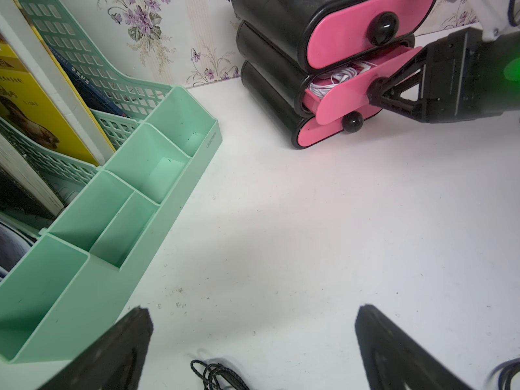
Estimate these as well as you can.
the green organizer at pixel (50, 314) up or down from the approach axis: down
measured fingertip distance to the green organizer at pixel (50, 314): 7.3 inches
